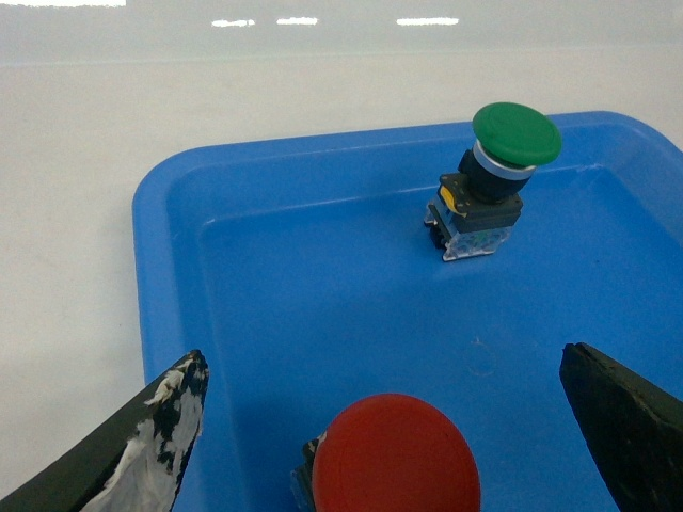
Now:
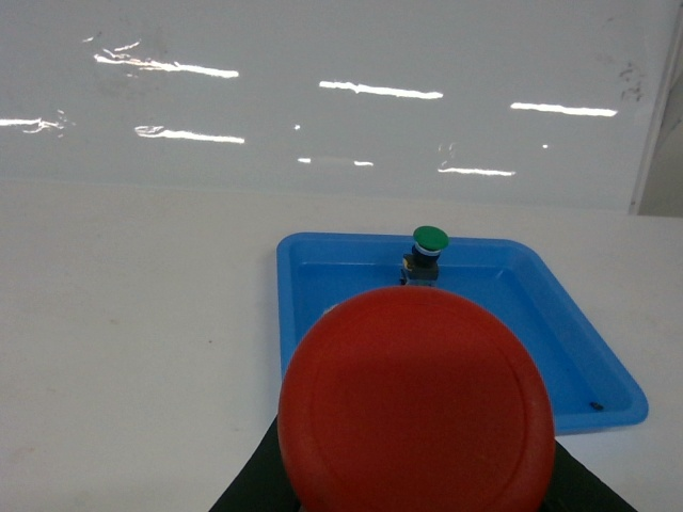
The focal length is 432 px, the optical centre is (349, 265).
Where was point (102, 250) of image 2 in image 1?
out of view
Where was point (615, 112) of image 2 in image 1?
out of view
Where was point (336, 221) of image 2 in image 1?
[267, 104]
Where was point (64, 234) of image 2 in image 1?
out of view
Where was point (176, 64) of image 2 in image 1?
out of view
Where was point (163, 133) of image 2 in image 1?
out of view
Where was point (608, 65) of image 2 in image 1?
out of view
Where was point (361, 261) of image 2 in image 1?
[336, 195]
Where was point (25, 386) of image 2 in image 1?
out of view
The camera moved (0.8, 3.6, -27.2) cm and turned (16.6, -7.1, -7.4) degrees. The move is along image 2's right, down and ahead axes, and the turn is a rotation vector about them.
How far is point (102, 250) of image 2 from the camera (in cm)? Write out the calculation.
In image 1: out of view, so can't triangulate
Depth ≈ 47.4 cm
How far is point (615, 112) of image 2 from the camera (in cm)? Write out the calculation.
In image 1: out of view, so can't triangulate
Depth ≈ 70.5 cm
